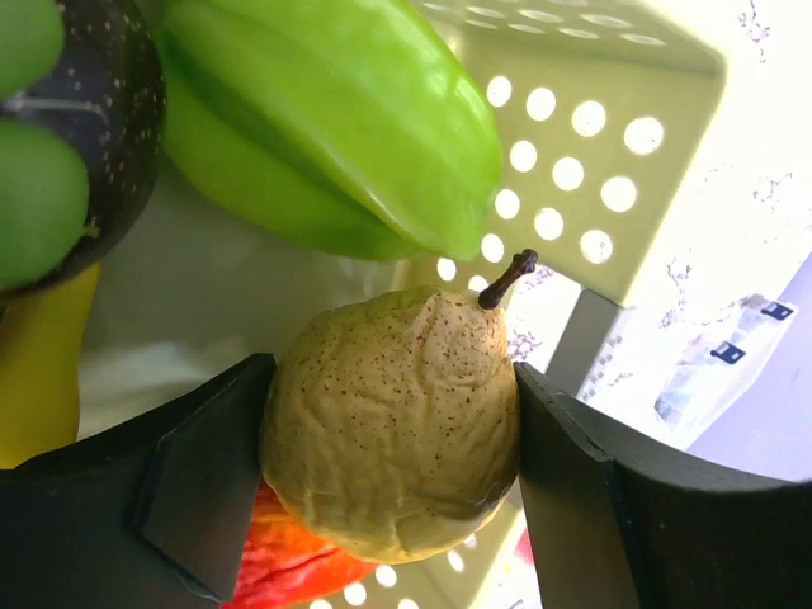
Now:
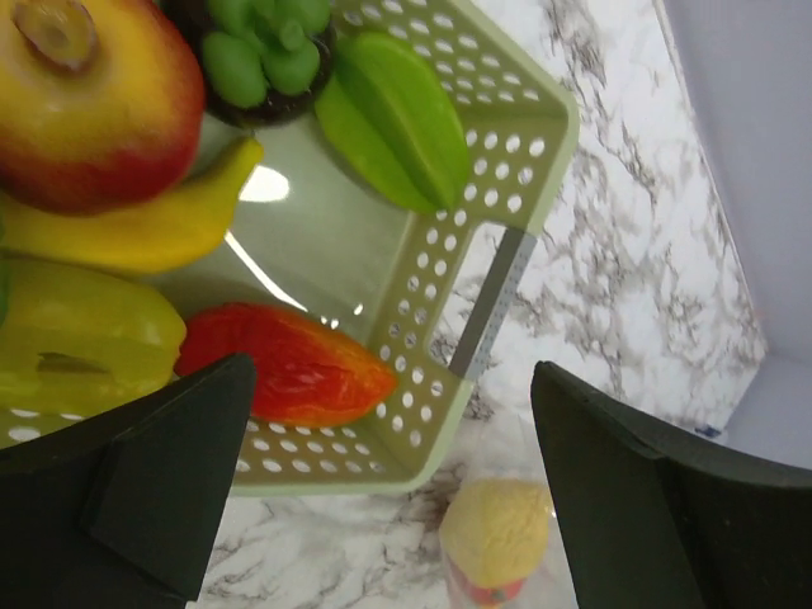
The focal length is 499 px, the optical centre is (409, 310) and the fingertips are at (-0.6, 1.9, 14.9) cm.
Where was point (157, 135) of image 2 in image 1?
out of view
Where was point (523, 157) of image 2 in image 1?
[613, 156]
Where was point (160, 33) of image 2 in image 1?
out of view
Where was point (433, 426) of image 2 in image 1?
[480, 554]
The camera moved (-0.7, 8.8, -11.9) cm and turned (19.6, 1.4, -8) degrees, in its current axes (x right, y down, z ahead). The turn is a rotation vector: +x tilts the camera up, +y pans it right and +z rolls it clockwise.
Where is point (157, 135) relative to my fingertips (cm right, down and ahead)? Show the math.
In image 1: out of view, so can't triangulate
Depth ≈ 14.3 cm
Right of the camera = (x - centre x) · depth / focal length = (157 - 409) · 14.3 / 499 = -7.2 cm
Down from the camera = (y - centre y) · depth / focal length = (135 - 310) · 14.3 / 499 = -5.0 cm
Offset = (right, down, depth) - fingertips = (-7.2, -5.0, 14.3) - (-0.6, 1.9, 14.9) = (-6.6, -6.9, -0.6) cm
Between the fingers? no
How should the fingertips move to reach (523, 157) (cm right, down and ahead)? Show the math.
In image 1: (613, 156)
Lens distortion: small
Corrected for the turn = (613, 156) rotated by (-19.6, -1.4, 8) degrees = (599, 359)
Disparity in y = 359 - 157 = 202 px
Pixels from centre = 359 - 310 = 49 px
Depth = (focal length · move down - pixels from centre · move ahead) / disparity = (499 · 8.8 - 49 · (-11.9)) / 202 = (4391.2 - (-583.1)) / 202 = 4974.3 / 202 = 24.6 cm
Right of the camera = (x - centre x) · depth / focal length = (523 - 409) · 24.6 / 499 = 5.6 cm
Down from the camera = (y - centre y) · depth / focal length = (157 - 310) · 24.6 / 499 = -7.5 cm
Offset = (right, down, depth) - fingertips = (5.6, -7.5, 24.6) - (-0.6, 1.9, 14.9) = (6.2, -9.4, 9.7) cm
Between the fingers? no
